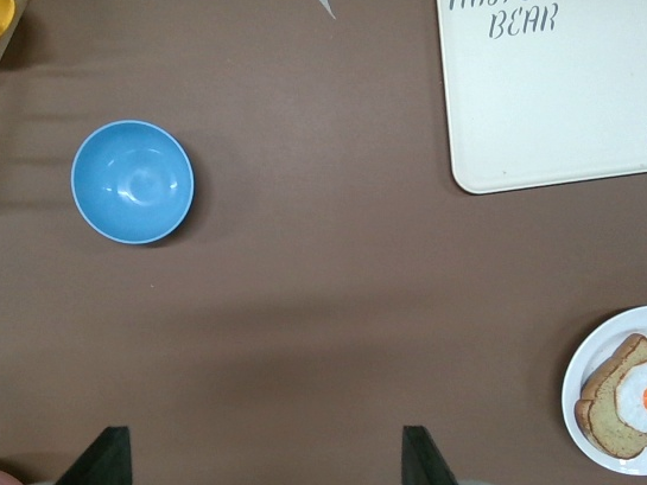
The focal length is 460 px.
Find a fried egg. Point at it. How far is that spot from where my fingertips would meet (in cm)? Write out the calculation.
Where the fingertips would meet: at (268, 436), depth: about 16.4 cm
Fried egg: at (645, 388), depth: about 54.8 cm
Forward = object depth - fingertip depth = 54.8 - 16.4 = 38.4 cm
Right of the fingertips: about 42.9 cm
Down from the fingertips: about 8.9 cm
Distance = sqrt(forward^2 + right^2 + down^2) = sqrt(38.4^2 + 42.9^2 + 8.9^2) = 58.3 cm
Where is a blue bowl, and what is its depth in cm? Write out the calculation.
Position in the image: (131, 168)
Edge pixels: (87, 137), (176, 226)
Size in the image = sqrt((176 - 87)^2 + (226 - 137)^2) = 126 px
Physical size: about 13.8 cm
Distance from the camera = focal length * physical size / size in the image = 460 * 13.8 / 126 = 50.4 cm
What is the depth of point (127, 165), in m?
0.544
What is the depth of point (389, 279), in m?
0.574
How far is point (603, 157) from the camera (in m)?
0.555
